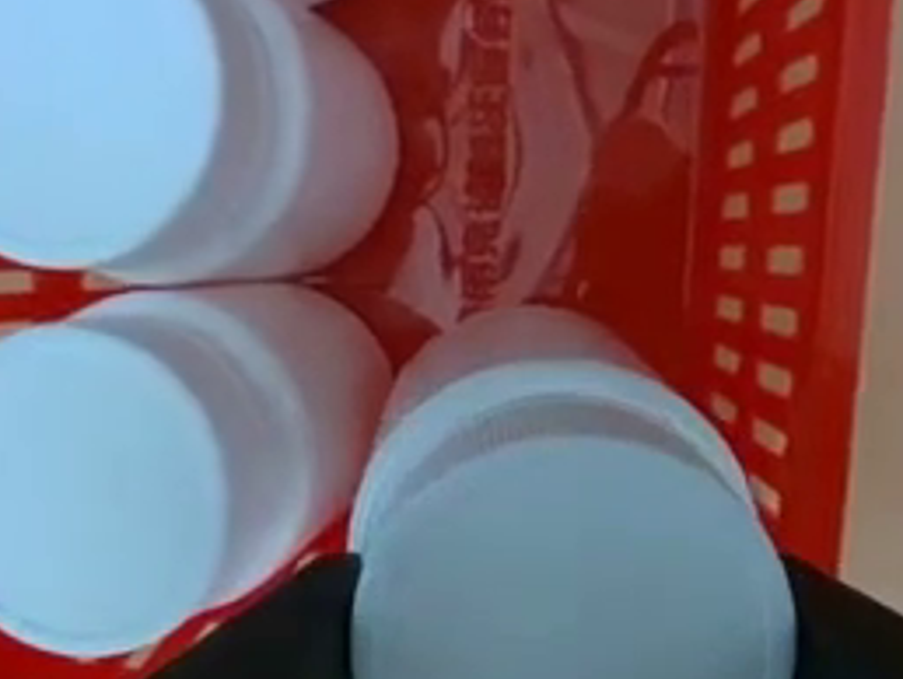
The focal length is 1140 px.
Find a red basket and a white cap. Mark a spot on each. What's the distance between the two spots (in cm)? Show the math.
Red basket: pixel (614, 19), depth ≈ 16.8 cm
White cap: pixel (575, 621), depth ≈ 8.9 cm
Gap in the image plane ≈ 7.7 cm
Depth gap = 16.8 - 8.9 = 7.9 cm
Distance = sqrt(gap in the image plane^2 + depth gap^2) = sqrt(7.7^2 + 7.9^2) = 11.0 cm
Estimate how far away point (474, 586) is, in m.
0.089
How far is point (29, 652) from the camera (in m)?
0.140
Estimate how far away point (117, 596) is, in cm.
11.6
